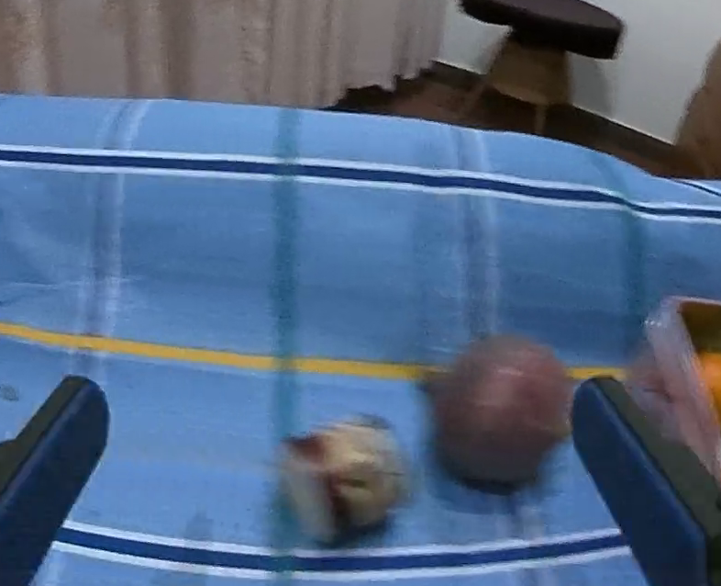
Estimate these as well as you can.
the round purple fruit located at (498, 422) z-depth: 167 mm.
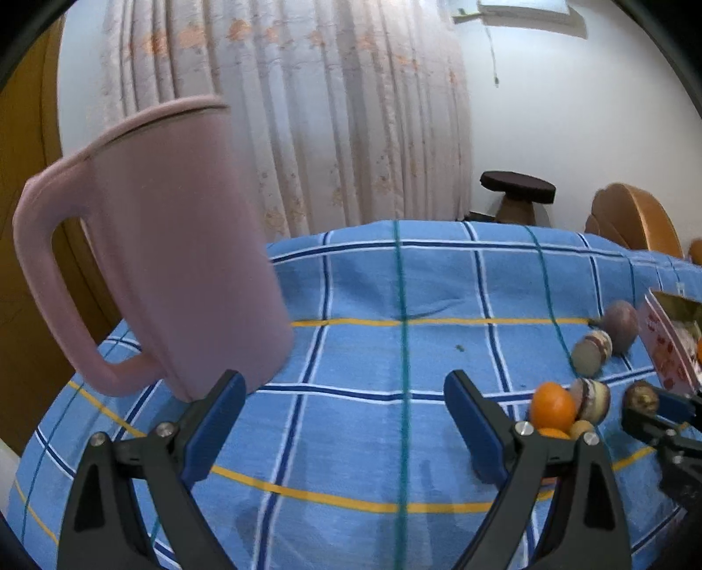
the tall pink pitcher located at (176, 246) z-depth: 132 mm.
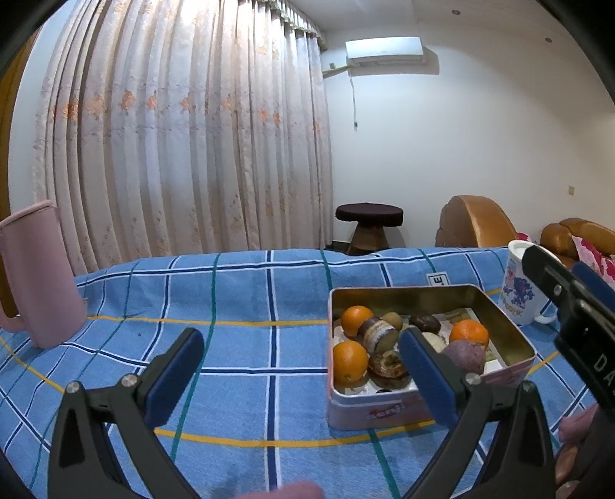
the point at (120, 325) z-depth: 264 mm.
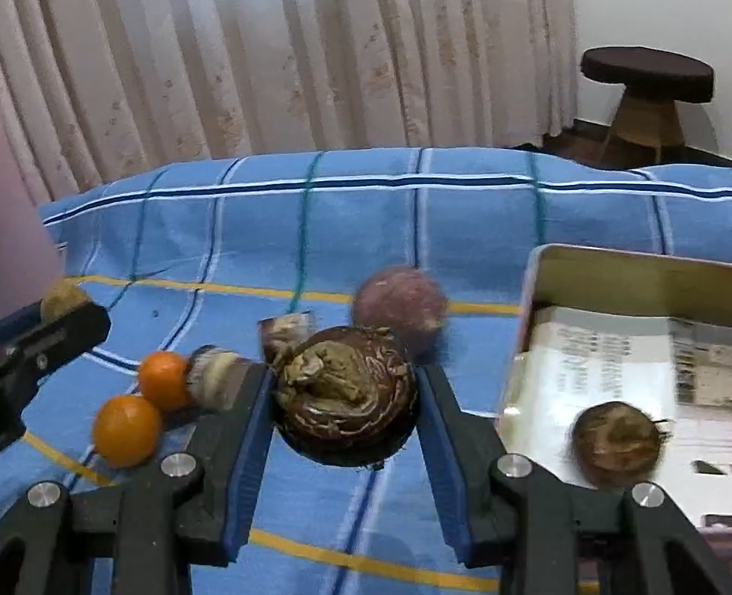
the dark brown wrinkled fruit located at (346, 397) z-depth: 107 mm.
